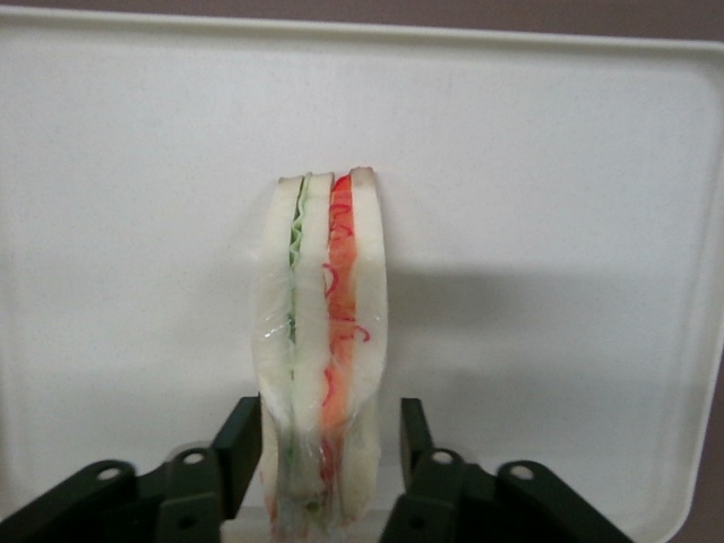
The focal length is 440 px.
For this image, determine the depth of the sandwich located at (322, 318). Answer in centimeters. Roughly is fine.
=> Its depth is about 15 cm.
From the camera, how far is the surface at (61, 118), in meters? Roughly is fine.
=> The camera is 0.20 m from the surface at (61, 118).
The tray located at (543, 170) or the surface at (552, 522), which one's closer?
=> the surface at (552, 522)
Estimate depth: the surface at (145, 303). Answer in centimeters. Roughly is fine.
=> Depth: 22 cm.
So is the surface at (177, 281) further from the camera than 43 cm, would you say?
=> no
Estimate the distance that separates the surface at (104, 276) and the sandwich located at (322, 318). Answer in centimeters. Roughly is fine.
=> Straight line: 13 cm.
